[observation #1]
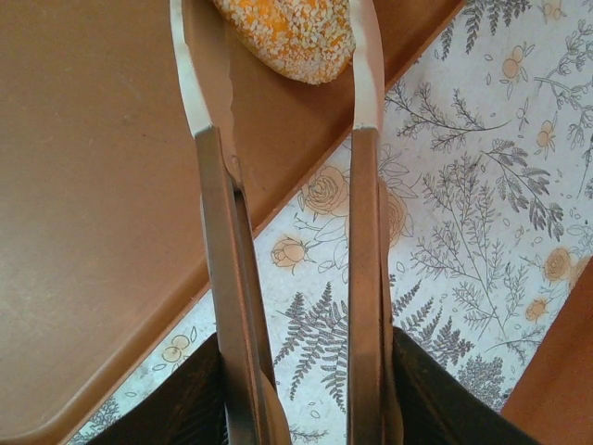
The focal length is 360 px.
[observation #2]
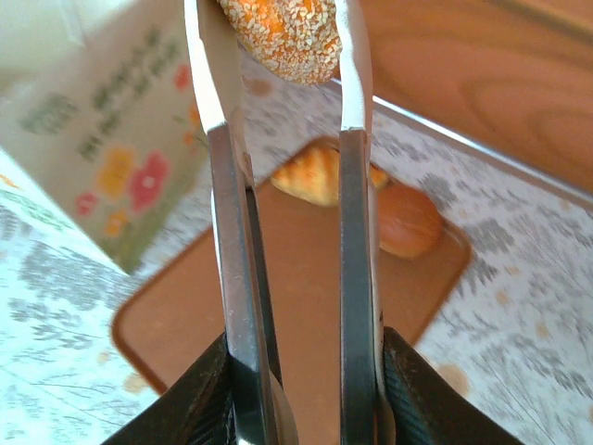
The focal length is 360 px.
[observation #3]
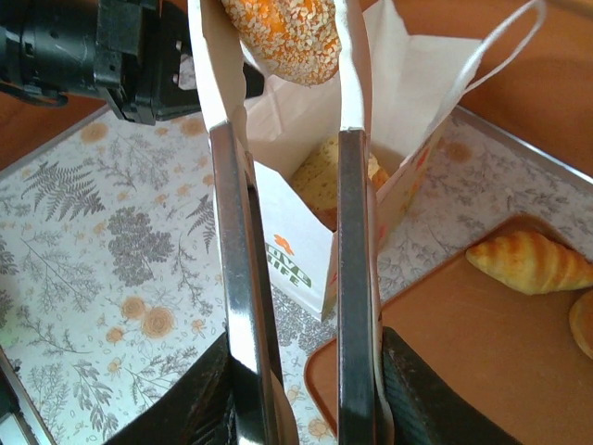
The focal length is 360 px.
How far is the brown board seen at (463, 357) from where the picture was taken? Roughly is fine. Approximately 413 mm.
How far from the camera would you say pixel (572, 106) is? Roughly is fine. Approximately 498 mm.
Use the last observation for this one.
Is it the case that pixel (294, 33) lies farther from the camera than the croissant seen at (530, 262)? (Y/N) N.
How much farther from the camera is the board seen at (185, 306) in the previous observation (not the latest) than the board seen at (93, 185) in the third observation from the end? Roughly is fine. 246 mm.
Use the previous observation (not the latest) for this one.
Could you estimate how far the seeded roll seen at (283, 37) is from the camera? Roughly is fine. Approximately 116 mm.
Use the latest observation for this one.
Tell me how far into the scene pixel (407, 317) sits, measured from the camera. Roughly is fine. Approximately 437 mm.
